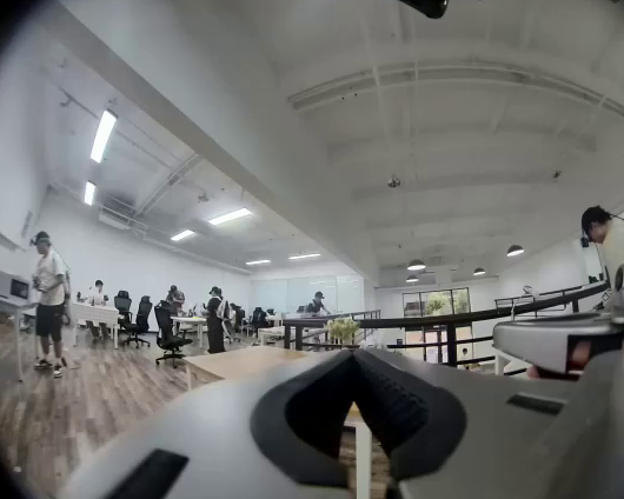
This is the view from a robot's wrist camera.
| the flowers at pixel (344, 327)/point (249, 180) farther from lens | Point (249, 180). |
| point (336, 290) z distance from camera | 18.1 ft. |
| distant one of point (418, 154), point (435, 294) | Point (435, 294). |
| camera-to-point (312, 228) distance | 7.5 ft. |
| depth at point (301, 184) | 6.6 ft. |
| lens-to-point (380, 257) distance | 20.6 ft. |
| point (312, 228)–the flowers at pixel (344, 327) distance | 4.9 ft. |
